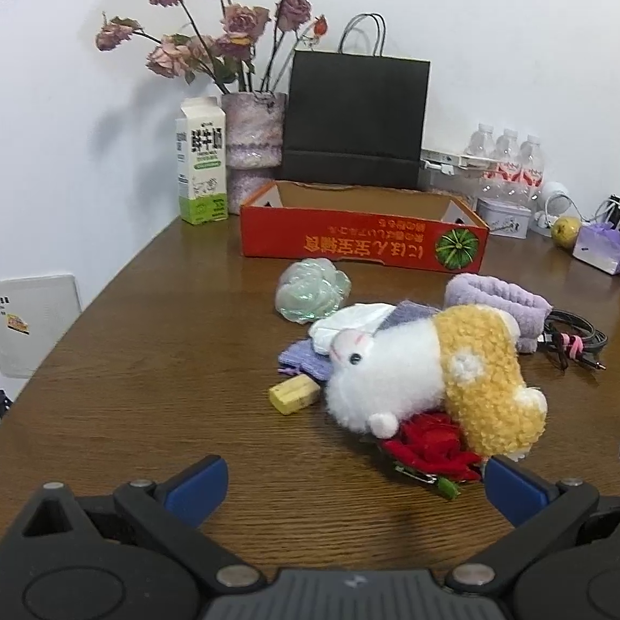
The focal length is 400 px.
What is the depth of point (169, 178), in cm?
74.5
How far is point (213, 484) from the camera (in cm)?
12.5
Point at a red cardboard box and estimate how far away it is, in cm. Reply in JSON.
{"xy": [288, 220], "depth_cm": 48.6}
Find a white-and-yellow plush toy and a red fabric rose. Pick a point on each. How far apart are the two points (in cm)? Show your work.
White-and-yellow plush toy: pixel (456, 359), depth: about 21.6 cm
Red fabric rose: pixel (427, 444), depth: about 21.4 cm
Offset across the image: about 4.9 cm
Depth offset = 21.6 - 21.4 = 0.2 cm
Straight-line distance = sqrt(offset across the image^2 + depth offset^2) = sqrt(4.9^2 + 0.2^2) = 4.9 cm
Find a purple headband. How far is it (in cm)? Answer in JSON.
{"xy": [468, 288], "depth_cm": 35.1}
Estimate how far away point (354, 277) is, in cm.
48.4
